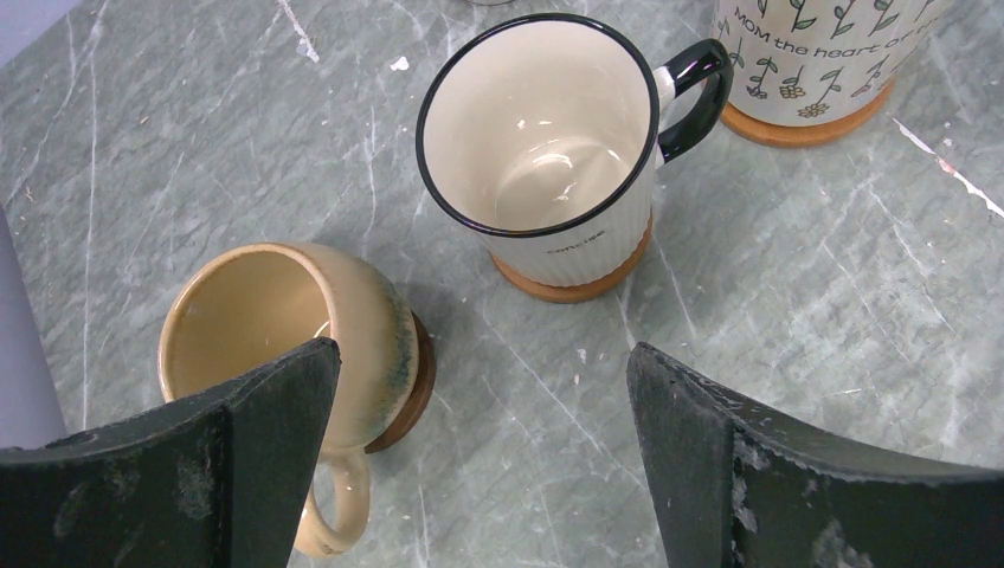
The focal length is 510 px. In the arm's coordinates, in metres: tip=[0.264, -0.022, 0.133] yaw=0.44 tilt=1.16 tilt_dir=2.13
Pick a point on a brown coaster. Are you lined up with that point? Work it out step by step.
Brown coaster: at (562, 295)
Where the gripper would land if it went straight down: (553, 380)
Error right in the picture: about 0.008 m
Error up in the picture: about 0.042 m
Picture right, in the arm's axes = (cos(yaw), sin(yaw)) = (cos(0.44), sin(0.44)) = (0.905, 0.426)
Picture up, in the arm's axes = (-sin(yaw), cos(yaw)) = (-0.426, 0.905)
Move = error right * picture right + error up * picture up = 0.008 * (0.905, 0.426) + 0.042 * (-0.426, 0.905) = (-0.011, 0.041) m
Target = tip + move = (0.264, -0.022) + (-0.011, 0.041) = (0.253, 0.019) m
Length of the move = sqrt((-0.011)^2 + 0.041^2) = 0.042 m
Lined up (within 0.02 m)? 0.042 >= 0.02, so no
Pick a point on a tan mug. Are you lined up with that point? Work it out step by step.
Tan mug: at (277, 295)
Where the gripper would land if it went straight down: (553, 380)
Error right in the picture: about -0.126 m
Error up in the picture: about 0.038 m
Picture right, in the arm's axes = (cos(yaw), sin(yaw)) = (cos(0.44), sin(0.44)) = (0.905, 0.426)
Picture up, in the arm's axes = (-sin(yaw), cos(yaw)) = (-0.426, 0.905)
Move = error right * picture right + error up * picture up = -0.126 * (0.905, 0.426) + 0.038 * (-0.426, 0.905) = (-0.130, -0.019) m
Target = tip + move = (0.264, -0.022) + (-0.130, -0.019) = (0.134, -0.041) m
Length of the move = sqrt((-0.130)^2 + (-0.019)^2) = 0.131 m
Lined up (within 0.02 m)? 0.131 >= 0.02, so no
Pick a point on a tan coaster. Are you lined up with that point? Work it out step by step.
Tan coaster: at (783, 136)
Where the gripper would land if it went straight down: (553, 380)
Error right in the picture: about 0.120 m
Error up in the picture: about 0.117 m
Picture right, in the arm's axes = (cos(yaw), sin(yaw)) = (cos(0.44), sin(0.44)) = (0.905, 0.426)
Picture up, in the arm's axes = (-sin(yaw), cos(yaw)) = (-0.426, 0.905)
Move = error right * picture right + error up * picture up = 0.120 * (0.905, 0.426) + 0.117 * (-0.426, 0.905) = (0.059, 0.157) m
Target = tip + move = (0.264, -0.022) + (0.059, 0.157) = (0.323, 0.135) m
Length of the move = sqrt(0.059^2 + 0.157^2) = 0.168 m
Lined up (within 0.02 m)? 0.168 >= 0.02, so no
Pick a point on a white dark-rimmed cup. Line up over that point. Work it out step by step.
White dark-rimmed cup: at (538, 136)
Where the gripper would land if it went straight down: (553, 380)
Error right in the picture: about 0.005 m (measured parallel to the ground, though from here the point appears left of the landing spot)
Error up in the picture: about 0.108 m
Picture right, in the arm's axes = (cos(yaw), sin(yaw)) = (cos(0.44), sin(0.44)) = (0.905, 0.426)
Picture up, in the arm's axes = (-sin(yaw), cos(yaw)) = (-0.426, 0.905)
Move = error right * picture right + error up * picture up = 0.005 * (0.905, 0.426) + 0.108 * (-0.426, 0.905) = (-0.041, 0.100) m
Target = tip + move = (0.264, -0.022) + (-0.041, 0.100) = (0.223, 0.078) m
Length of the move = sqrt((-0.041)^2 + 0.100^2) = 0.108 m
Already lined up (within 0.02 m)? 0.108 >= 0.02, so no
